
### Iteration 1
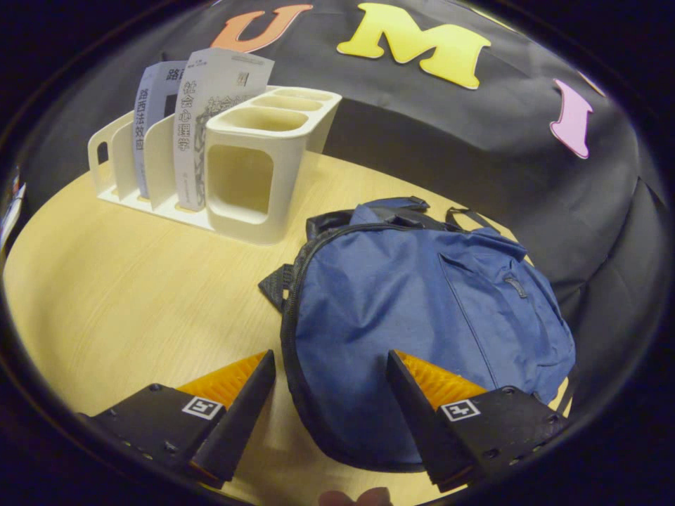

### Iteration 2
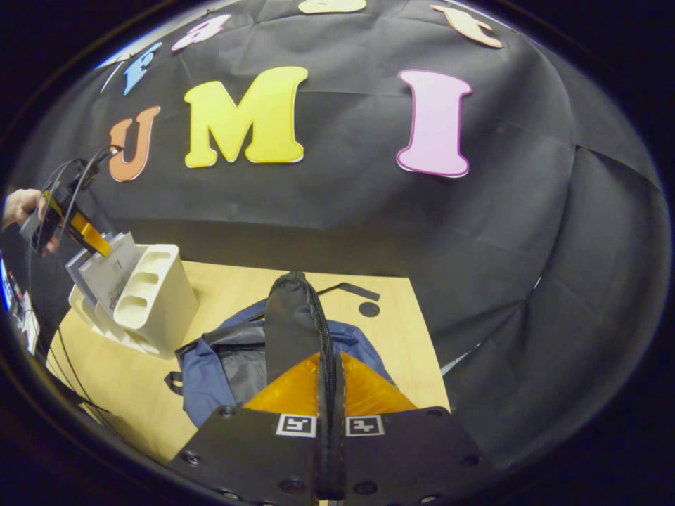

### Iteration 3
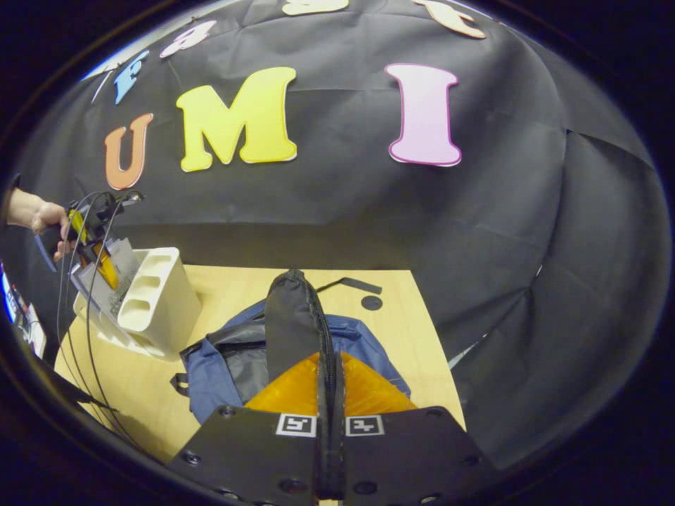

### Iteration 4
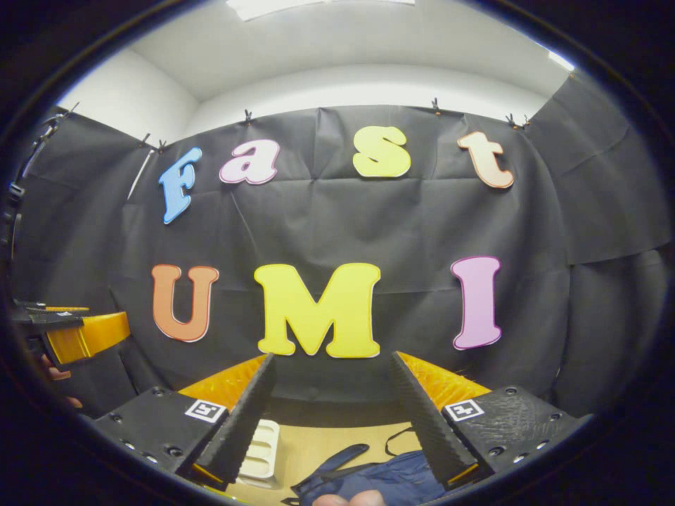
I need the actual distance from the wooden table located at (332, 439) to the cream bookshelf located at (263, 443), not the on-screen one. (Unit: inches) 13.0
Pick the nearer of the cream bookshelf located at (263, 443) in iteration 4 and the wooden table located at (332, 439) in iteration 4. cream bookshelf
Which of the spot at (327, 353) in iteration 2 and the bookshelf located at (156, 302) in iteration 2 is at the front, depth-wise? spot at (327, 353) in iteration 2
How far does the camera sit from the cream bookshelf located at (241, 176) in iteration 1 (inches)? 10.0
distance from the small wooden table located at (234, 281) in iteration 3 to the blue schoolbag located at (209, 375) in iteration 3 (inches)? 14.7
